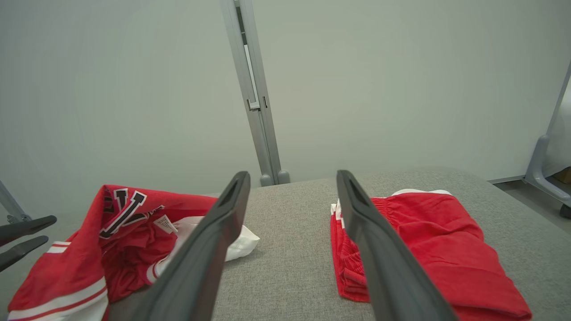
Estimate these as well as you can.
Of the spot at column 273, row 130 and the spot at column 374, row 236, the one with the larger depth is the spot at column 273, row 130.
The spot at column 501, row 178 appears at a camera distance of 756 mm.
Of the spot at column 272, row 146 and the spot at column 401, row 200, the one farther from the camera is the spot at column 272, row 146.
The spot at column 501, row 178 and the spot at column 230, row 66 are 985 mm apart.
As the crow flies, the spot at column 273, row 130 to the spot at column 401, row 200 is 445 mm.
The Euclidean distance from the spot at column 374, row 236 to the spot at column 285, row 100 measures 576 mm.
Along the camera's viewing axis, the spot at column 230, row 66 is 573 mm out.
